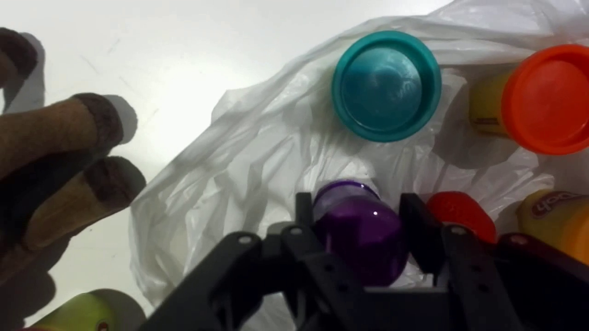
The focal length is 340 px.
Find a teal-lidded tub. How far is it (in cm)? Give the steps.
Position in the image: (386, 85)
Opposite edges: (386, 30), (386, 142)
Size in the image = 142 − 30 = 112 px
Actual size ≈ 5.1 cm
Distance = focal length × actual size / size in the image = 340 × 5.1 / 112 = 15.5 cm
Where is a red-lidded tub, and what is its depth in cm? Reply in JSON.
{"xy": [550, 99], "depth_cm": 16.3}
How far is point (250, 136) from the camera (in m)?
0.178
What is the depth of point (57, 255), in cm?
22.7
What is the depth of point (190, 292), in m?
0.092
